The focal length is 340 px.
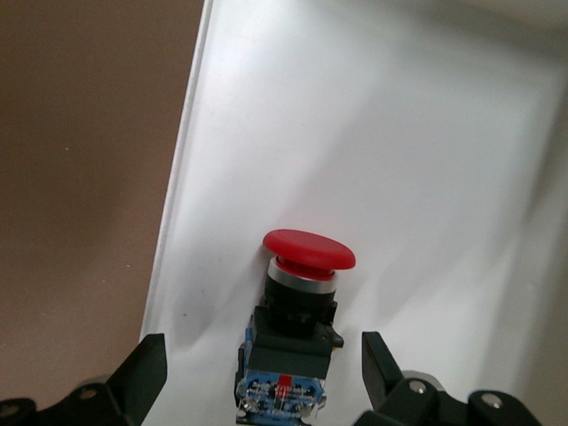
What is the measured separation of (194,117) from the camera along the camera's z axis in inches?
6.00

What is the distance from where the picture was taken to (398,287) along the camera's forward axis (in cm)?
17.5

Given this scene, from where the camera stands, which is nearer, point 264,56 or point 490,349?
point 264,56

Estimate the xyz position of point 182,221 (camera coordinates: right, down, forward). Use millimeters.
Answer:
(-48, 3, 159)

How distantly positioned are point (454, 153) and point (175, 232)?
0.141 meters

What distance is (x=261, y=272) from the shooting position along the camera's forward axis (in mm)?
166

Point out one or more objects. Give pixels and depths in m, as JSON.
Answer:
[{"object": "red-capped button", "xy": [298, 332], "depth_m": 0.137}]

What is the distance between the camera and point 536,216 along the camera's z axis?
174 mm

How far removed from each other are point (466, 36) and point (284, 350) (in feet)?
0.540

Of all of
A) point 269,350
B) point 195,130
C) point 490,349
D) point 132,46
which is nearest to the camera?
point 269,350

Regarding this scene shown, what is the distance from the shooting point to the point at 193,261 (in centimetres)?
16.3

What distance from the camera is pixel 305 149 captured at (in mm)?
160

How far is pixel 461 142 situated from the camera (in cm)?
16.9

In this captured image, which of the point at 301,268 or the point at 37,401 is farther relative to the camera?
the point at 37,401

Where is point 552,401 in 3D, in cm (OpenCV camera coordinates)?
(13.5, 9.5, 17.3)

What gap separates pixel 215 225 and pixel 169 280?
34mm

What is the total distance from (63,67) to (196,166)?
202 millimetres

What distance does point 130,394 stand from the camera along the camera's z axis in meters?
0.117
